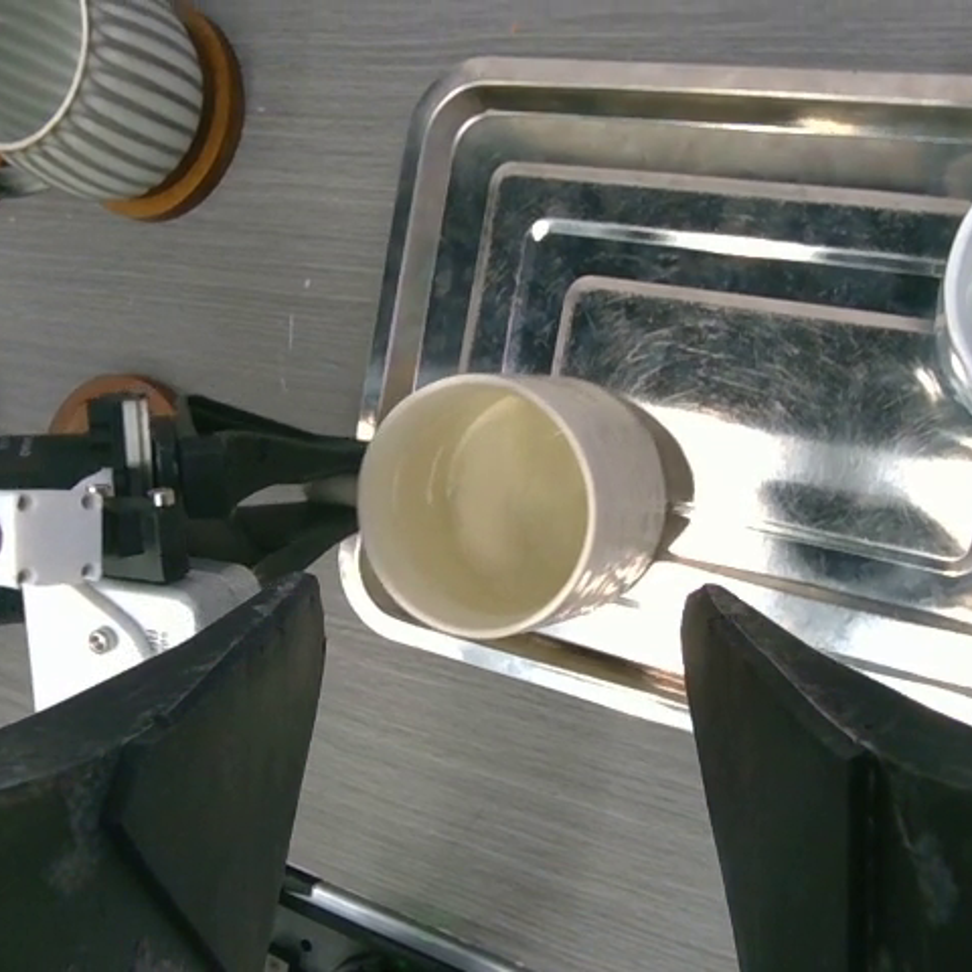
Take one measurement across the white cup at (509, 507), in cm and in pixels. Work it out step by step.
True size ≈ 11.9 cm
Endpoints: (359, 507), (665, 507)
Size in the image = 665 - 359 = 306 px
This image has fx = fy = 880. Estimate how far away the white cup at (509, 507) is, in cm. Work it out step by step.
Distance = focal length · true size / size in the image = 880 · 11.9 / 306 = 34.2 cm
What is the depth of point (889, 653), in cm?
33.2
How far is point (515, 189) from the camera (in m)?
0.380
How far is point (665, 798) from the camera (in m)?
0.369
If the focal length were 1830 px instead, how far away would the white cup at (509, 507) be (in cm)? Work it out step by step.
Distance = focal length · true size / size in the image = 1830 · 11.9 / 306 = 71.2 cm
